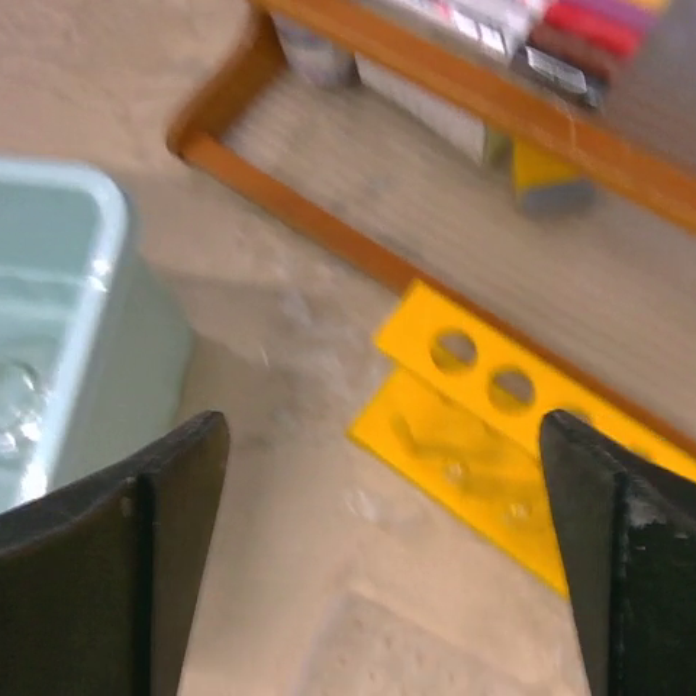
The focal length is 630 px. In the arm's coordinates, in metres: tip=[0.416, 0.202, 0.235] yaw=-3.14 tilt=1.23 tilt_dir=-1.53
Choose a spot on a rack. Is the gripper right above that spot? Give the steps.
Rack: pixel (692, 148)
Spot straight below the gripper: (429, 511)
Gap right in the image: about 0.112 m
Gap up in the image: about 0.122 m
Image right, in the arm's axes = (cos(yaw), sin(yaw)) = (cos(-3.14), sin(-3.14)) = (-1.000, -0.002)
Image up, in the arm's axes = (-sin(yaw), cos(yaw)) = (0.002, -1.000)
Move = gap right * image right + gap up * image up = 0.112 * (-1.000, -0.002) + 0.122 * (0.002, -1.000) = (-0.112, -0.122) m
Goal = tip + move = (0.416, 0.202) + (-0.112, -0.122) = (0.304, 0.080) m
Length of the move = sqrt((-0.112)^2 + (-0.122)^2) = 0.166 m
Lined up (within 0.02 m)? 0.166 >= 0.02, so no
